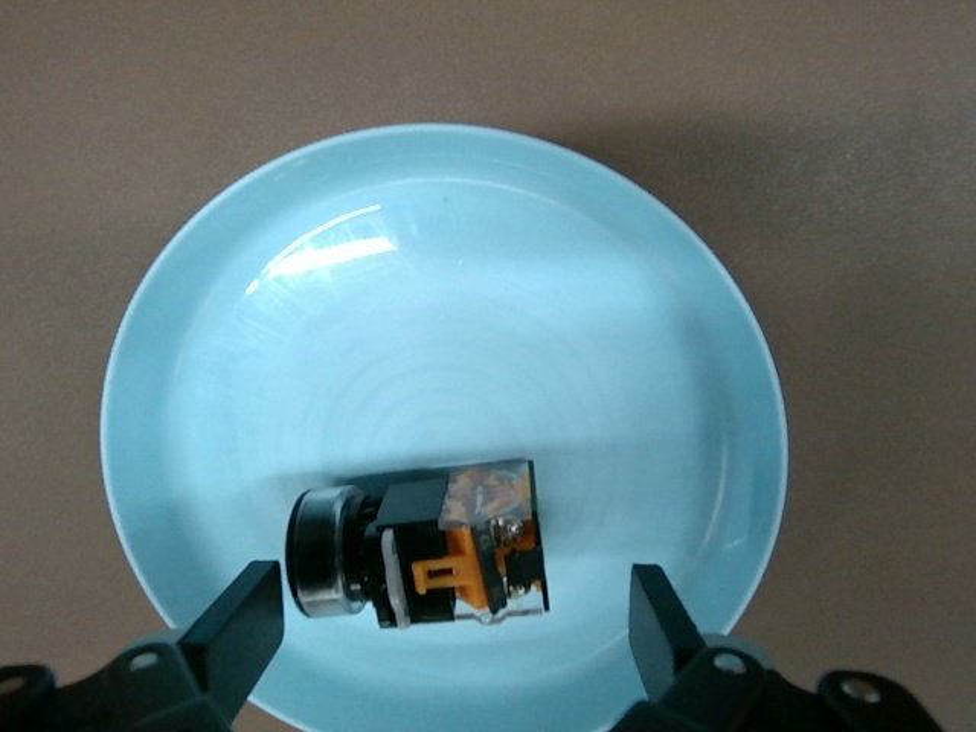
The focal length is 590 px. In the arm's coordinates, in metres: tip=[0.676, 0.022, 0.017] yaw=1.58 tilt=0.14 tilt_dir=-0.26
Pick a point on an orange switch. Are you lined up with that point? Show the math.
Orange switch: pixel (420, 549)
Spot straight below the gripper: (462, 555)
Gap right in the image ≈ -0.006 m
Gap up in the image ≈ 0.025 m
Image right, in the arm's axes = (cos(yaw), sin(yaw)) = (cos(1.58), sin(1.58)) = (-0.009, 1.000)
Image up, in the arm's axes = (-sin(yaw), cos(yaw)) = (-1.000, -0.009)
Move = gap right * image right + gap up * image up = -0.006 * (-0.009, 1.000) + 0.025 * (-1.000, -0.009) = (-0.025, -0.006) m
Target = tip + move = (0.676, 0.022) + (-0.025, -0.006) = (0.651, 0.016) m
Length of the move = sqrt((-0.025)^2 + (-0.006)^2) = 0.026 m
Lined up (within 0.02 m)? 0.026 >= 0.02, so no
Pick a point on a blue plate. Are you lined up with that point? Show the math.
Blue plate: pixel (441, 246)
Spot straight below the gripper: (462, 555)
Gap right in the image ≈ -0.002 m
Gap up in the image ≈ 0.096 m
Image right, in the arm's axes = (cos(yaw), sin(yaw)) = (cos(1.58), sin(1.58)) = (-0.009, 1.000)
Image up, in the arm's axes = (-sin(yaw), cos(yaw)) = (-1.000, -0.009)
Move = gap right * image right + gap up * image up = -0.002 * (-0.009, 1.000) + 0.096 * (-1.000, -0.009) = (-0.096, -0.003) m
Target = tip + move = (0.676, 0.022) + (-0.096, -0.003) = (0.580, 0.019) m
Length of the move = sqrt((-0.096)^2 + (-0.003)^2) = 0.096 m
Lined up (within 0.02 m)? 0.096 >= 0.02, so no
